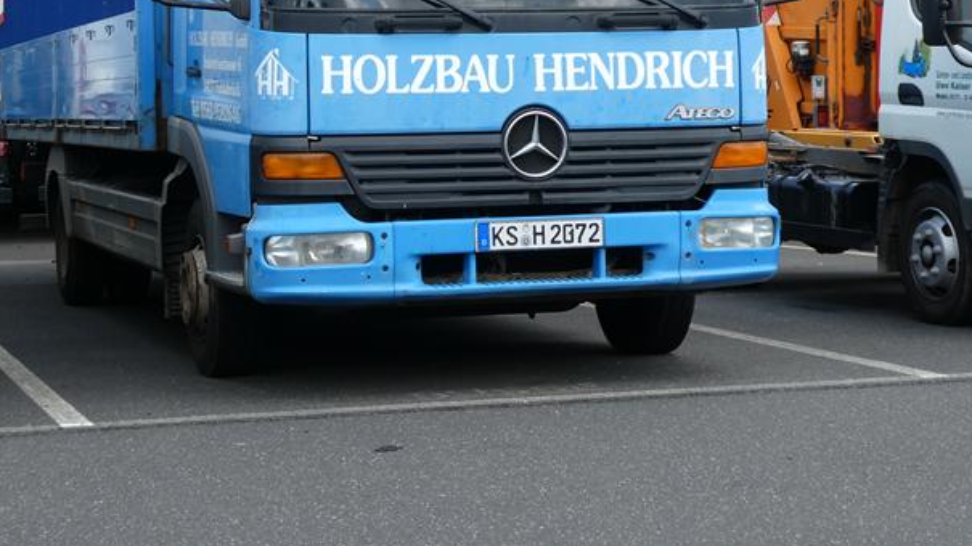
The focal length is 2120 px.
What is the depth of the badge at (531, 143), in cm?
818.3
